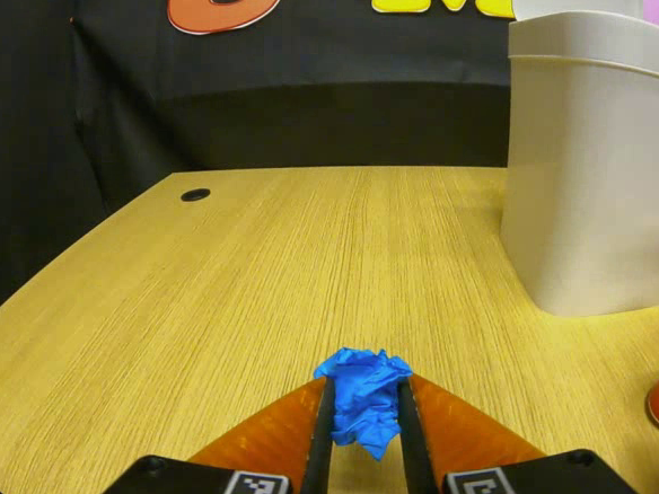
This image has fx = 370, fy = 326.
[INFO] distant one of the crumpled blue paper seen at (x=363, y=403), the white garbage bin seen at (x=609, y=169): the white garbage bin
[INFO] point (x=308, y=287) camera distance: 32.9 centimetres
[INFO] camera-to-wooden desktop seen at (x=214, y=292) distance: 32.9 centimetres
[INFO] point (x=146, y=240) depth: 43.0 centimetres
